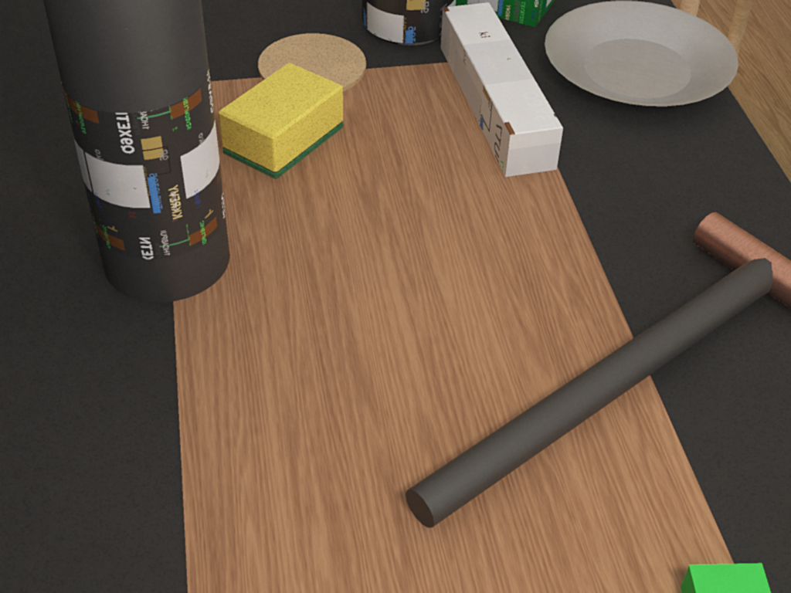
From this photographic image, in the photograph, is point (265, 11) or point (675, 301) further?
point (265, 11)

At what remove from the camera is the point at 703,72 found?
95.1 centimetres

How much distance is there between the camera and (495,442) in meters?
0.644

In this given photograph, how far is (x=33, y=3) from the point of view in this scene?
40.36 inches

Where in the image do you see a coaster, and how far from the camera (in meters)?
(316, 58), 0.962 meters

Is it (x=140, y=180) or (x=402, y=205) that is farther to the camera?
(x=402, y=205)

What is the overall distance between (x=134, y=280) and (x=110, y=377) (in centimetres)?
7.1

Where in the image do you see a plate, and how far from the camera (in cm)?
(641,53), 97.9 cm

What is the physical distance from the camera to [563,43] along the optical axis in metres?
0.969

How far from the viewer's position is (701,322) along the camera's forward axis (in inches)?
28.39

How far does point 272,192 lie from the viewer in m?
0.839

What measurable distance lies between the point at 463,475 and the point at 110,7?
320mm

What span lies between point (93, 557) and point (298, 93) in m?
0.398

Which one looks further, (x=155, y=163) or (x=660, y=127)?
(x=660, y=127)

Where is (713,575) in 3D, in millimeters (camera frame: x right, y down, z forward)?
(167, 147, 588)

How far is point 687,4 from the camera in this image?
1740 mm

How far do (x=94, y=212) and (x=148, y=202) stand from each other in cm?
5.0

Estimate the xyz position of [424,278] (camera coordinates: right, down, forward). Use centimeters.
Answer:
(2.0, -1.3, 77.7)

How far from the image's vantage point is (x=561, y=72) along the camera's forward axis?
925 millimetres
